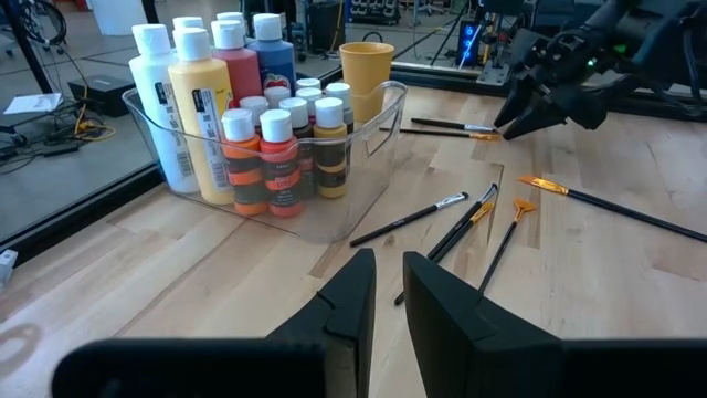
which way does the pink paint bottle seen at (239, 56) need to move to get to the dark-handled paintbrush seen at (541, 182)? left or right? right
Taking the orange bottle seen at (251, 195) as the reference point, is the dark-handled paintbrush to the right or to the left in the picture? right
Reply with right or left: which side of the yellow bottle seen at (200, 81) is the dark-handled paintbrush on in the image? right
Which direction in the image, down or up, should the yellow bottle seen at (200, 81) be moved toward the orange bottle seen at (251, 195)? down
relative to the yellow bottle seen at (200, 81), is the dark-handled paintbrush down or up in the photo down
To get the orange bottle seen at (251, 195) to the pink paint bottle seen at (239, 56), which way does it have to go in the frame: down or up? up
Suppose the fingers open to 3 in. Is the orange bottle seen at (251, 195) too wide to slip between them? nope
